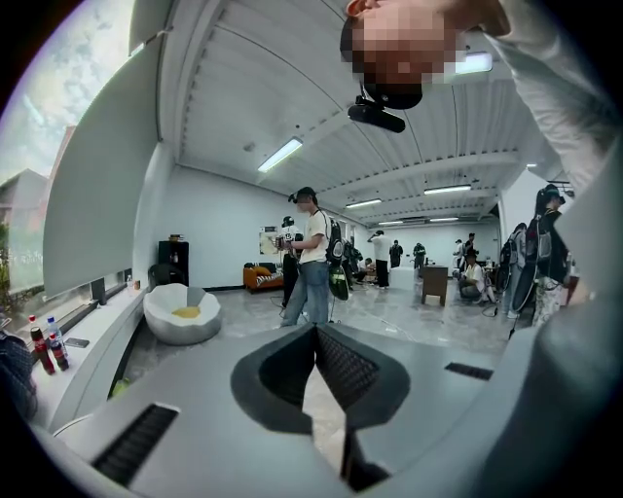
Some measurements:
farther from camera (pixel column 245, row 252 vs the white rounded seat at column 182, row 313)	pixel column 245, row 252
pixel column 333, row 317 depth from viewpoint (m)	2.04
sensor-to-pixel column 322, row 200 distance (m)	5.03
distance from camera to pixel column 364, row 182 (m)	3.44
